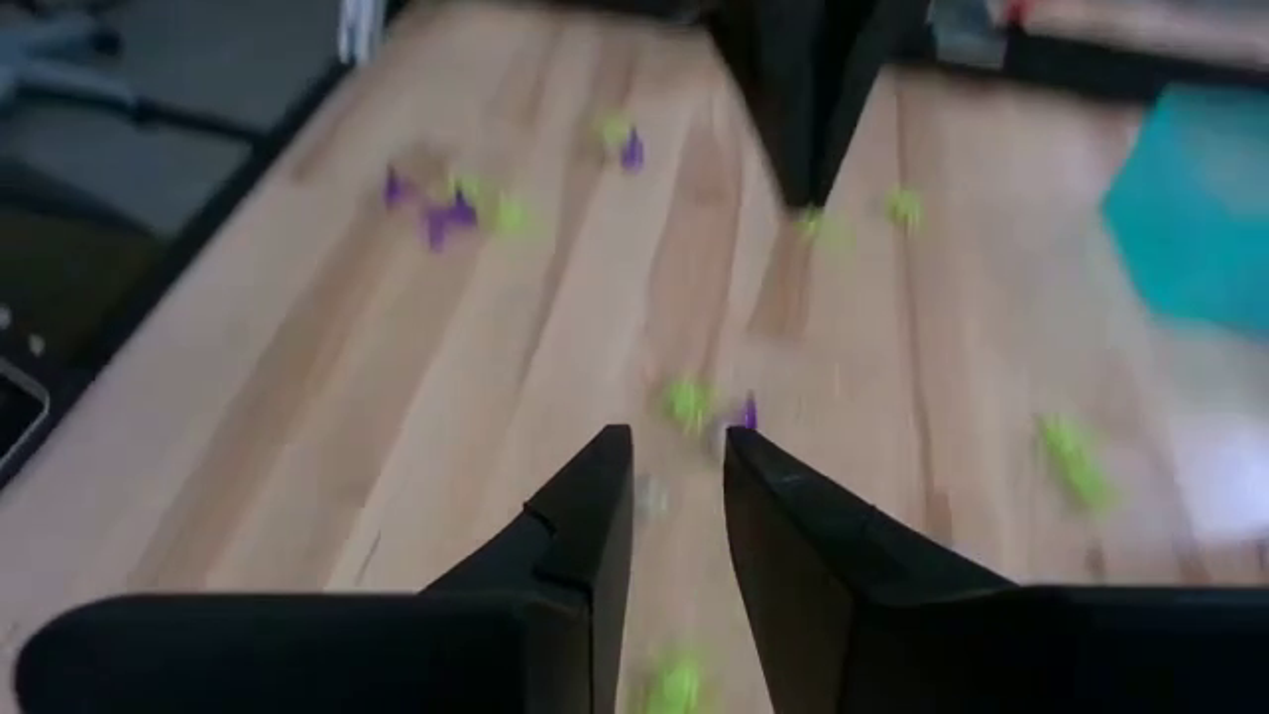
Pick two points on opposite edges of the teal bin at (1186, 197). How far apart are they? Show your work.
True size: about 13.3 cm
Opposite edges: (1185, 88), (1185, 318)
Size in pixels = 318 - 88 = 230 px
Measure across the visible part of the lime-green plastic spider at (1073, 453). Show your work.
True size: about 4.6 cm
Opposite edges: (1054, 415), (1101, 509)
Size in pixels = sqrt((1101 - 1054)^2 + (509 - 415)^2) = 105 px
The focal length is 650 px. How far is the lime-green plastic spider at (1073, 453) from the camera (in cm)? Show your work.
Distance from the camera = focal length * true size / size in pixels = 650 * 4.6 / 105 = 28.5 cm
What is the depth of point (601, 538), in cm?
6.8
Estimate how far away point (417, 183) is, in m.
0.376
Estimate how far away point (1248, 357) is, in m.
0.340
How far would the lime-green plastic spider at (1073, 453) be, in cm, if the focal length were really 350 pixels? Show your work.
Distance from the camera = focal length * true size / size in pixels = 350 * 4.6 / 105 = 15.3 cm
